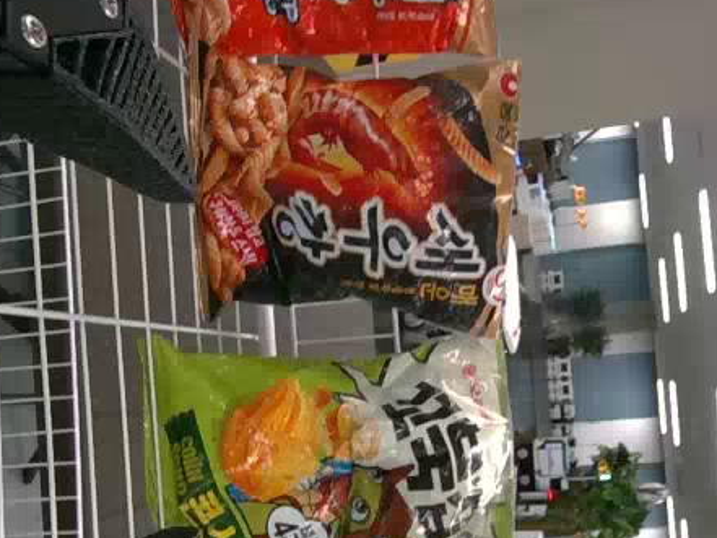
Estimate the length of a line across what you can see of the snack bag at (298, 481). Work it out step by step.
Real size ≈ 21.3 cm
Endpoints: (148, 485), (512, 477)
Apparent size = sqrt((512 - 148)^2 + (485 - 477)^2) = 364 px
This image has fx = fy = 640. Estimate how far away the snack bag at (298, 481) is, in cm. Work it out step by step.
Distance from the camera = focal length * real size / apparent size = 640 * 21.3 / 364 = 37.5 cm
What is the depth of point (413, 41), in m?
0.425
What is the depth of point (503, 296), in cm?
41.5
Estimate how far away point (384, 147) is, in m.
0.375
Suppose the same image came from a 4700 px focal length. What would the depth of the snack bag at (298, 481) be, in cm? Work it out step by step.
Distance from the camera = focal length * real size / apparent size = 4700 * 21.3 / 364 = 275.0 cm
